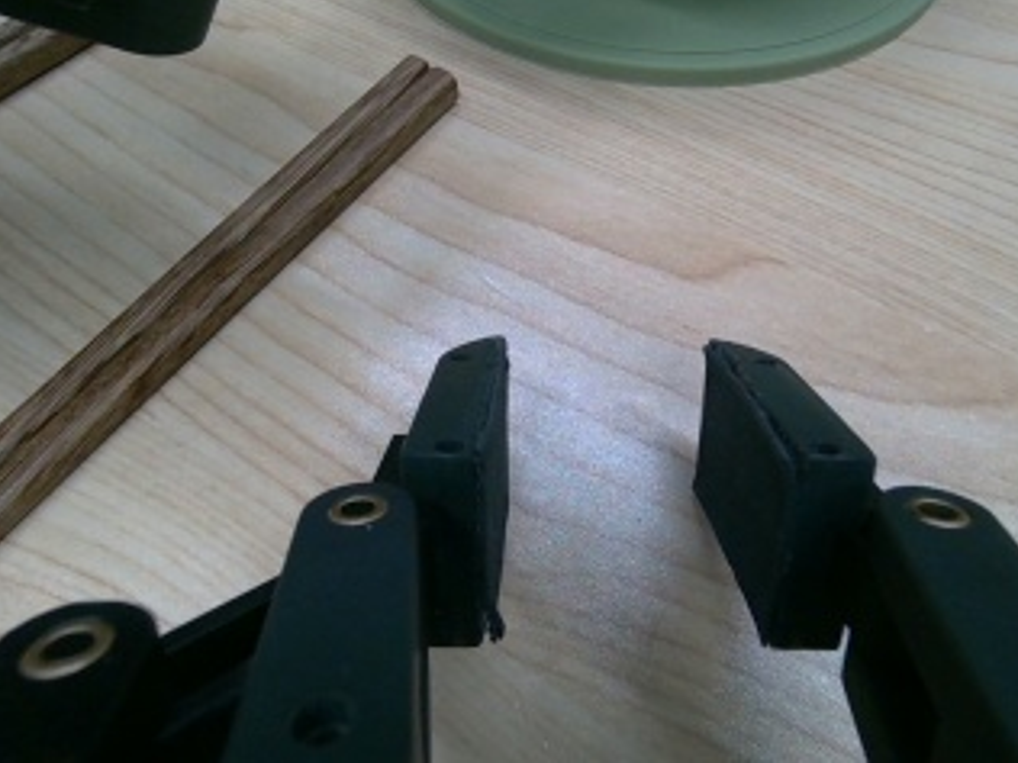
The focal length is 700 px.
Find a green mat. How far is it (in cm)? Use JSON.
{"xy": [674, 30], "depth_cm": 16.3}
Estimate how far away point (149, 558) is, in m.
0.104
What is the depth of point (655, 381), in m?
0.120
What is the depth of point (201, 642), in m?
0.059
